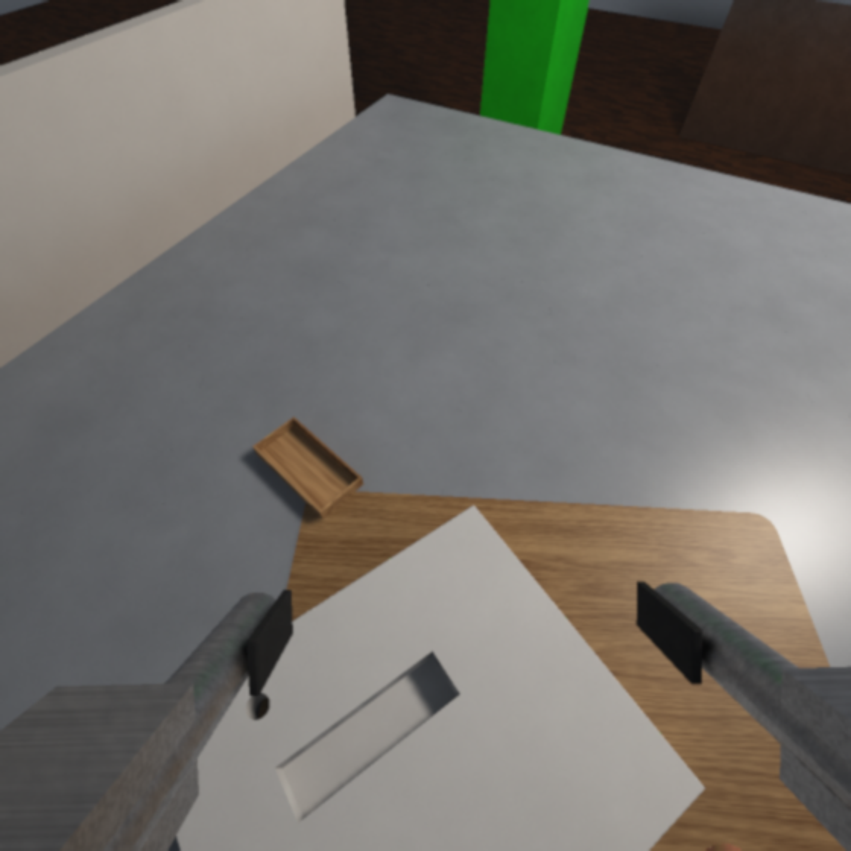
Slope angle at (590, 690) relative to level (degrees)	0
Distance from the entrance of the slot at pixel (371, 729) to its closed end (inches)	0.6
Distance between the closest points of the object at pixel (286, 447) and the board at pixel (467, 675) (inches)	2.2
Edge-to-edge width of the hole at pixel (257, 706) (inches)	0.5
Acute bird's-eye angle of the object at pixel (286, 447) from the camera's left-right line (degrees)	43
